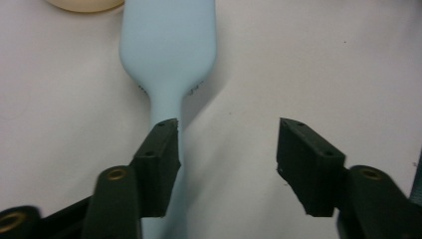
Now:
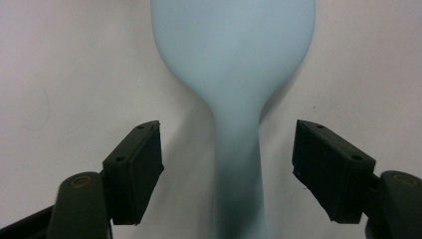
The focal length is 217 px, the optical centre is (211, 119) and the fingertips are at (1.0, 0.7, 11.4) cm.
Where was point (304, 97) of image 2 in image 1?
[220, 105]
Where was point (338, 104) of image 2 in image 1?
[247, 112]
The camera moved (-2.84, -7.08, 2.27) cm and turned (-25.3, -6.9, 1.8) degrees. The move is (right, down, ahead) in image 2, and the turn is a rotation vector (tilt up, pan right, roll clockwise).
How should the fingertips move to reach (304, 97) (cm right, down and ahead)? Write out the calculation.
Same point in image 1: (220, 105)
Lens distortion: small
Corrected for the turn = (220, 105) rotated by (25.3, 6.9, -1.8) degrees = (248, -3)
Parallax in y = -3 - 97 = -100 px
Pixels from centre = -3 - 119 = -122 px
Depth = (focal length * move down - pixels from centre * move ahead) / parallax = (217 * (-7.08) - (-122) * 2.27) / (-100) = (-1536.36 - (-276.94)) / (-100) = -1259.42 / (-100) = 12.6 cm
Right of the camera = (x - centre x) * depth / focal length = (304 - 211) * 12.6 / 217 = 5.4 cm
Down from the camera = (y - centre y) * depth / focal length = (97 - 119) * 12.6 / 217 = -1.3 cm
From the fingertips = (right, down, depth) - fingertips = (5.4, -1.3, 12.6) - (1.0, 0.7, 11.4) = (4.4, -2.0, 1.2) cm
Between the fingers? no
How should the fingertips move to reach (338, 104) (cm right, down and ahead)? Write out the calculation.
Same point in image 1: (247, 112)
Lens distortion: small
Corrected for the turn = (247, 112) rotated by (25.3, 6.9, -1.8) degrees = (279, 4)
Parallax in y = 4 - 104 = -100 px
Pixels from centre = 4 - 119 = -115 px
Depth = (focal length * move down - pixels from centre * move ahead) / parallax = (217 * (-7.08) - (-115) * 2.27) / (-100) = (-1536.36 - (-261.05)) / (-100) = -1275.31 / (-100) = 12.8 cm
Right of the camera = (x - centre x) * depth / focal length = (338 - 211) * 12.8 / 217 = 7.5 cm
Down from the camera = (y - centre y) * depth / focal length = (104 - 119) * 12.8 / 217 = -0.9 cm
From the fingertips = (right, down, depth) - fingertips = (7.5, -0.9, 12.8) - (1.0, 0.7, 11.4) = (6.5, -1.6, 1.4) cm
Between the fingers? no
